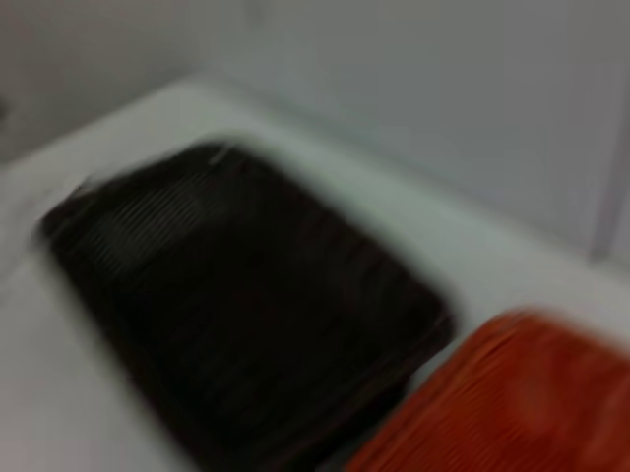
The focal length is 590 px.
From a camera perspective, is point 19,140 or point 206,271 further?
point 19,140

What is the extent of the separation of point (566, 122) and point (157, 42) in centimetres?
56.2

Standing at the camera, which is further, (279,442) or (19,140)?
(19,140)

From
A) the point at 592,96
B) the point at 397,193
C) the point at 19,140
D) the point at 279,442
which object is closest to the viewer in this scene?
the point at 279,442

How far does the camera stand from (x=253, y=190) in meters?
0.57

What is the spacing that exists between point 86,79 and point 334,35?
41.0 cm

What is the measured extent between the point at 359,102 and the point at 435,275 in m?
0.21

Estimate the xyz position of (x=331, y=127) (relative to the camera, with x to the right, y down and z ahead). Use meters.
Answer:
(0.011, -0.128, 0.690)

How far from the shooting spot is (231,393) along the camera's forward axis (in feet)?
1.47

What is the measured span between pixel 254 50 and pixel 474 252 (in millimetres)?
356

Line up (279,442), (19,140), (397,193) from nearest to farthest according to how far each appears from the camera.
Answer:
(279,442)
(397,193)
(19,140)

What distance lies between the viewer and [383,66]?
569 millimetres

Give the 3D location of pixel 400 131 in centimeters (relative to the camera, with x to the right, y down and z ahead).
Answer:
(8.0, -10.9, 61.0)

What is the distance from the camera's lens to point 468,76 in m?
0.50

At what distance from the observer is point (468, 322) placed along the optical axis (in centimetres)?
48.3

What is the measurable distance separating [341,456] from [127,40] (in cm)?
64.5

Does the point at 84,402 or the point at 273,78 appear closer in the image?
the point at 84,402

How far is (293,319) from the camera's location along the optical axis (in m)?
0.49

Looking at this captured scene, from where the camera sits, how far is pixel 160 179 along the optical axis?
55.3cm

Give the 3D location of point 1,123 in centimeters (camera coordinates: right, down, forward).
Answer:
(-45.2, -16.1, 85.0)

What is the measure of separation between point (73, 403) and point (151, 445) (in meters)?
0.08

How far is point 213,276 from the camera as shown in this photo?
539mm

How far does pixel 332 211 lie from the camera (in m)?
0.49
